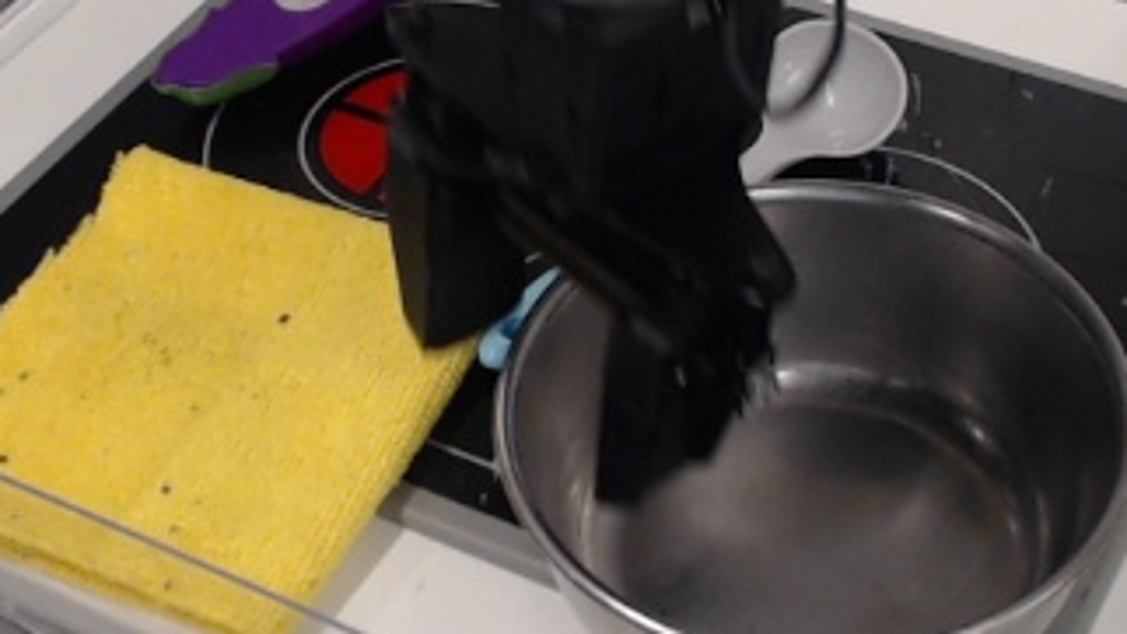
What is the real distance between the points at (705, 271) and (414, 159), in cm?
7.2
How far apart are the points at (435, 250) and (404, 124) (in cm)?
2.9
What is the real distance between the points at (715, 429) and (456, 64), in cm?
8.5
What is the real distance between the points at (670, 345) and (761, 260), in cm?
2.2
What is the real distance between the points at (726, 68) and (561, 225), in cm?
4.3
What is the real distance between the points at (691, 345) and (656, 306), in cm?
0.9
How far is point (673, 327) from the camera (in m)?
0.37
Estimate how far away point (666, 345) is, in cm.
36.8
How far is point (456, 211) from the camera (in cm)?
41.9
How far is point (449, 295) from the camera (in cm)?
43.3
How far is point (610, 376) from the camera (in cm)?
38.4
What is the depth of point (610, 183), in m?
0.37
